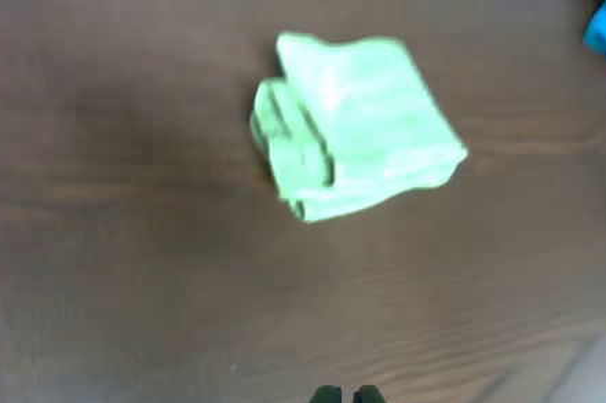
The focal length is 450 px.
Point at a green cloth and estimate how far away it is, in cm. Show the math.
Pixel: (357, 139)
Opposite edges: (330, 45), (378, 203)
Apparent size = √((378 − 330)² + (203 − 45)²) = 165 px
Real size ≈ 12.1 cm
Depth = focal length × real size ÷ apparent size = 450 × 12.1 ÷ 165 = 33.0 cm
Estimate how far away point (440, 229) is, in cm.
37.6
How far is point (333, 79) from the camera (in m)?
0.32
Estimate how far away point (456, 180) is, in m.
0.40
